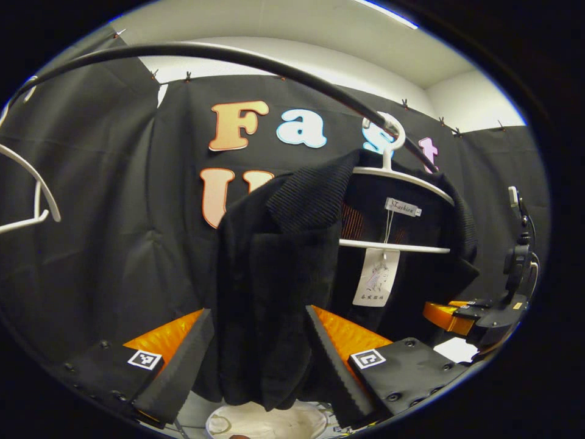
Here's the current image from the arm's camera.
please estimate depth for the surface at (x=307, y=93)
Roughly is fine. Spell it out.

Eighty-five centimetres.

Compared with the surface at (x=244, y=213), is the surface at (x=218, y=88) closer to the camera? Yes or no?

No.

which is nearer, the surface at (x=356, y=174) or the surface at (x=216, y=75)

The surface at (x=356, y=174).

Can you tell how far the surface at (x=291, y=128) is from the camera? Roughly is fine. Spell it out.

Eighty-one centimetres.

